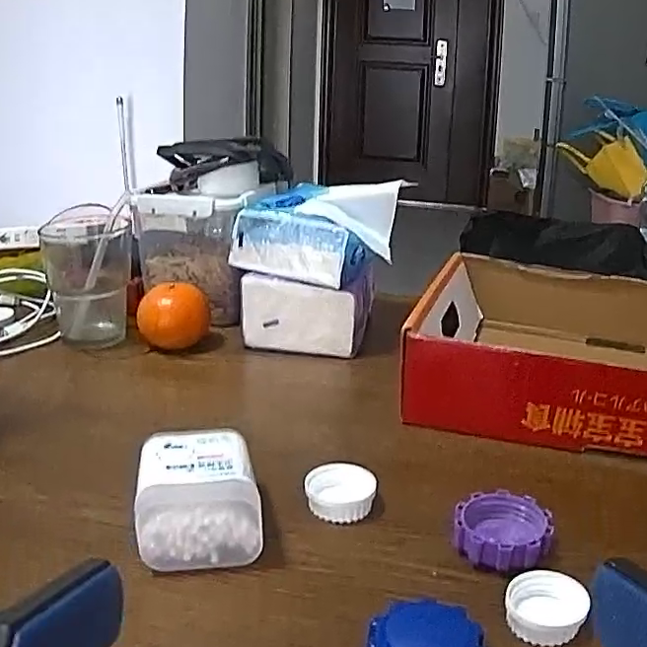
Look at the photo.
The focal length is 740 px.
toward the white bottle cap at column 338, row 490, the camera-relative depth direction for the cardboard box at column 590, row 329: closer
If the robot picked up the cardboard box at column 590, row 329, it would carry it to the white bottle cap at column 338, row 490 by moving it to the left in the frame.
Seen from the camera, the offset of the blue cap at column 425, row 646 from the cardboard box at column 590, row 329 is 0.19 m to the left, 0.17 m down and 0.38 m back.
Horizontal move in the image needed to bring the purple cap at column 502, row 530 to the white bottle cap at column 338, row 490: left.
